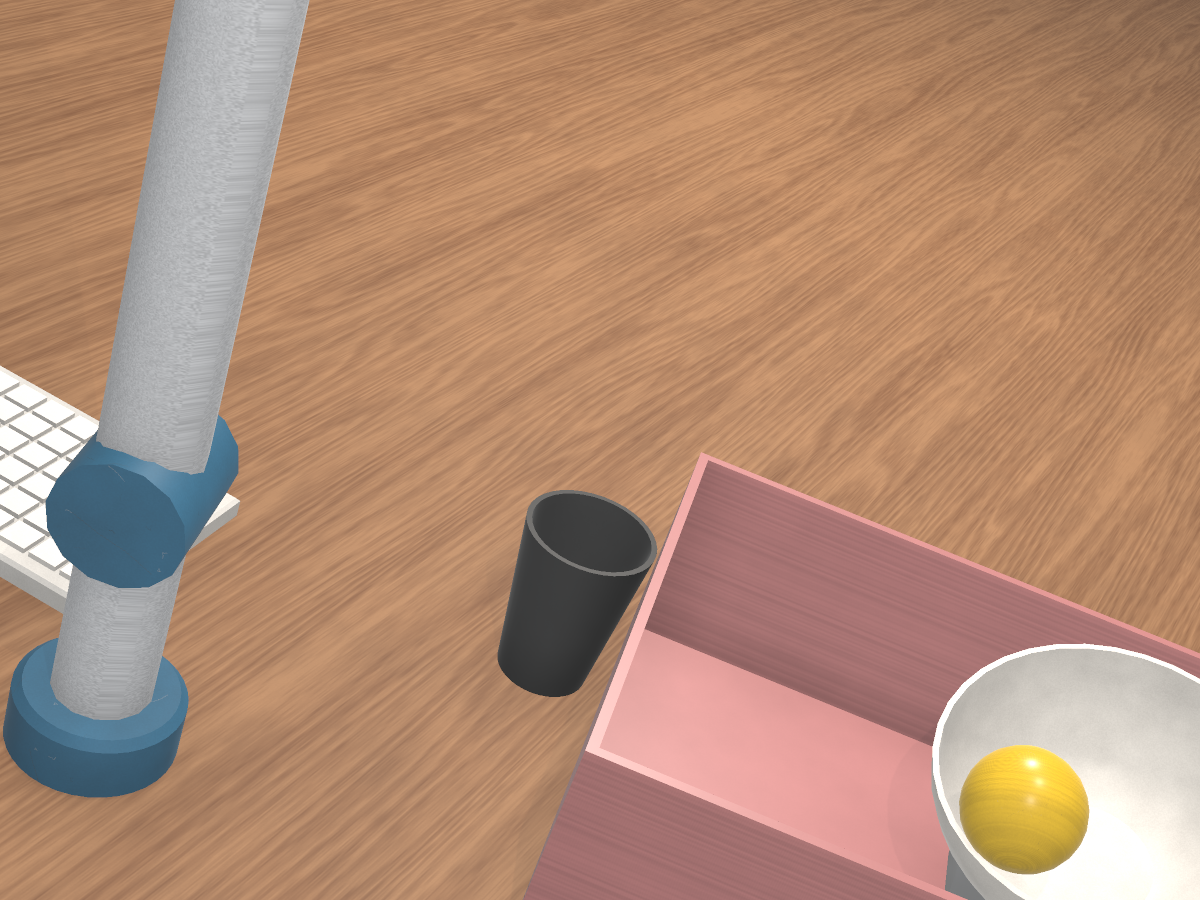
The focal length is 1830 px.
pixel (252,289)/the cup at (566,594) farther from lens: pixel (252,289)
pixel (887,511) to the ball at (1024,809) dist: 44.2 cm
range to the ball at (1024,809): 79.0 cm
